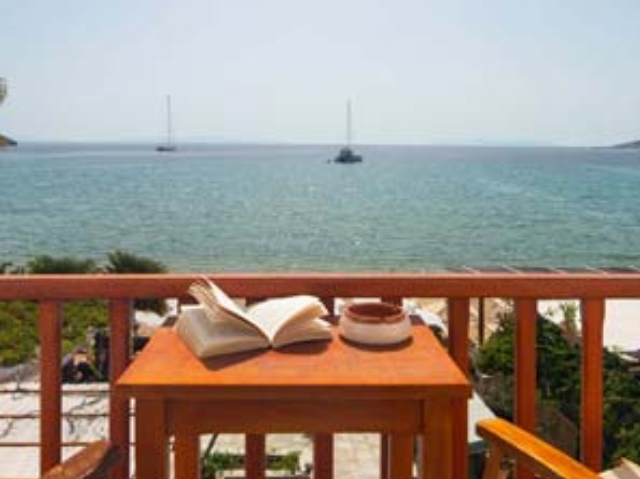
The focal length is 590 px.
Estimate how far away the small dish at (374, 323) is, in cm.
160.9
